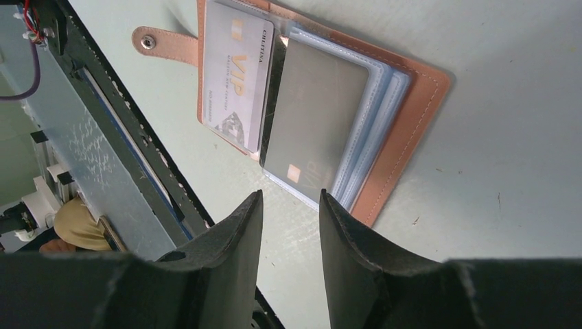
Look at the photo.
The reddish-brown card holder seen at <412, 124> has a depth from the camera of 13.6 cm.
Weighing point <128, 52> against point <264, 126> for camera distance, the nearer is point <264, 126>.
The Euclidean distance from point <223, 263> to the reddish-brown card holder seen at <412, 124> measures 10.7 cm.
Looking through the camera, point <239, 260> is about 8.0 cm away.
